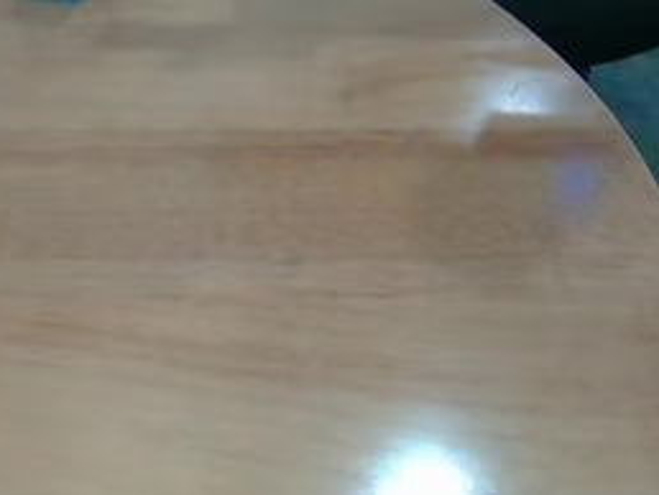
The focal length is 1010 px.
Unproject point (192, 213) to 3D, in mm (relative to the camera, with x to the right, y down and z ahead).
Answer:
(-40, -10, 293)

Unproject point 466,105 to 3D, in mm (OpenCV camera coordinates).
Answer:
(42, -44, 336)

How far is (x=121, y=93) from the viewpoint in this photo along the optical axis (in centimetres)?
33.9

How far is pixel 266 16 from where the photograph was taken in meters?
0.378

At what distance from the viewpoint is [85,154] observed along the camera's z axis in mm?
314

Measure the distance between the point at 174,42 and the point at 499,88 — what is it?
114mm

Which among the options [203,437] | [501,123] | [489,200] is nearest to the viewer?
[203,437]

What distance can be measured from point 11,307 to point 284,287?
0.074 m

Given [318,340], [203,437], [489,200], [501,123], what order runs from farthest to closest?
[501,123], [489,200], [318,340], [203,437]

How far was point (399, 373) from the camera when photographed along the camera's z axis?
0.249 meters

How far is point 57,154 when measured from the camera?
313mm

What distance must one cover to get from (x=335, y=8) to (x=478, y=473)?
210 mm

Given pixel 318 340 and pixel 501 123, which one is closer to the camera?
pixel 318 340

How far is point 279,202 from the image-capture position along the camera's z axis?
0.297 metres

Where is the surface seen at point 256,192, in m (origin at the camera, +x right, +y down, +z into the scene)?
(-0.022, -0.016, 0.301)

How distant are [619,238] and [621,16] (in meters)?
0.859

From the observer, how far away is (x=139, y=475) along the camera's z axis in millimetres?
222

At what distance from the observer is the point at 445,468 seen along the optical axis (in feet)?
0.747

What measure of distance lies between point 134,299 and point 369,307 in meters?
0.062

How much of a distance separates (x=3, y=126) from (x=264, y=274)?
113 millimetres

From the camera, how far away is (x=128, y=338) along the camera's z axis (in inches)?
9.99

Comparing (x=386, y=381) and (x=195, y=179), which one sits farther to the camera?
(x=195, y=179)

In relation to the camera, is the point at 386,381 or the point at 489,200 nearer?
the point at 386,381
